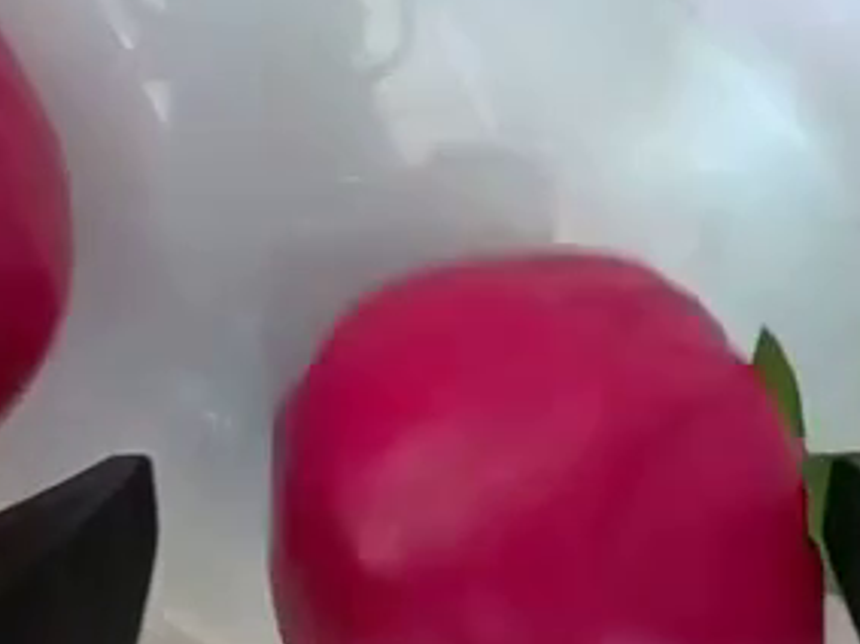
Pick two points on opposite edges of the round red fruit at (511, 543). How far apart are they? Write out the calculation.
Actual size ~ 6.1 cm
Endpoints: (275, 543), (812, 543)
Apparent size = 812 - 275 = 537 px
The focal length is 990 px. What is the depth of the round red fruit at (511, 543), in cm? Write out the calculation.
Distance = focal length * actual size / apparent size = 990 * 6.1 / 537 = 11.2 cm
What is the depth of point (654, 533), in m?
0.10
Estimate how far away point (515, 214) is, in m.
0.15
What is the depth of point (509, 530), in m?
0.10
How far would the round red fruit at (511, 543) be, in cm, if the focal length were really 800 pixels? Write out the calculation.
Distance = focal length * actual size / apparent size = 800 * 6.1 / 537 = 9.1 cm
